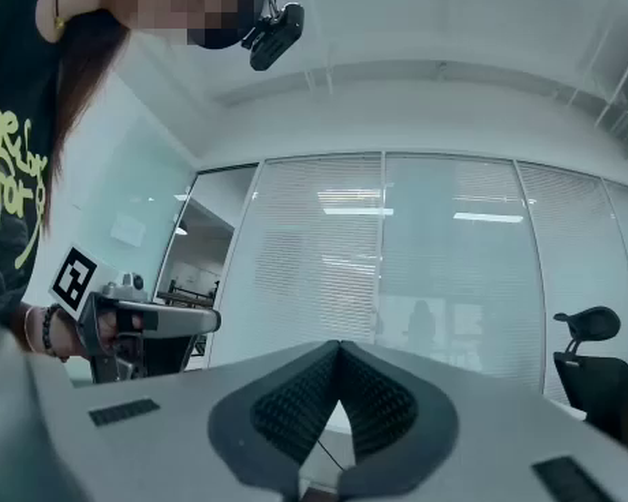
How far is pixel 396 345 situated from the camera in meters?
1.040

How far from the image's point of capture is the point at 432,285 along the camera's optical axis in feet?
3.563

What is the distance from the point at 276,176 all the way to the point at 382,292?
1.329 meters

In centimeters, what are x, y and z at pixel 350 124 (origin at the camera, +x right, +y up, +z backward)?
(31.8, 120.7, -175.5)

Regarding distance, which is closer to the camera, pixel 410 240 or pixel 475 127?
pixel 410 240

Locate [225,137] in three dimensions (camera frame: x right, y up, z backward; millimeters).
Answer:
(-1114, 1379, -2292)

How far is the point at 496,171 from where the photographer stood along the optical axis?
3.841 feet

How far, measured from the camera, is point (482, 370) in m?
0.825

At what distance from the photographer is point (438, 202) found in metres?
1.246

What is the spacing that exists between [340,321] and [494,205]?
132.8 centimetres

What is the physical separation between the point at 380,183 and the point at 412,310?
3.075 feet

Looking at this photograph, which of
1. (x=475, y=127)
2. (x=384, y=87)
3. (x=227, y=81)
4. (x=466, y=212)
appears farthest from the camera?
(x=227, y=81)

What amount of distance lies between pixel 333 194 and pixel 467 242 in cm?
100.7

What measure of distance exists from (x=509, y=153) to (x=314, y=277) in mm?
1910

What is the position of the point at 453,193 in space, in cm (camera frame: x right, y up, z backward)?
(98.7, 41.6, -123.2)

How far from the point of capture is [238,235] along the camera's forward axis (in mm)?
1653

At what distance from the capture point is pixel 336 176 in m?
1.591

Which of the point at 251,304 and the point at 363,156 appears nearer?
the point at 251,304

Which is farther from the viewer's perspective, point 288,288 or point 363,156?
point 363,156

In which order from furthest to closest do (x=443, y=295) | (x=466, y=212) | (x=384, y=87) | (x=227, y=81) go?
(x=227, y=81) > (x=384, y=87) > (x=466, y=212) > (x=443, y=295)

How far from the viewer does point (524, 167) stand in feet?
3.566

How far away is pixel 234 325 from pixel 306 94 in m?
2.587

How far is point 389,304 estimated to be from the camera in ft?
3.712
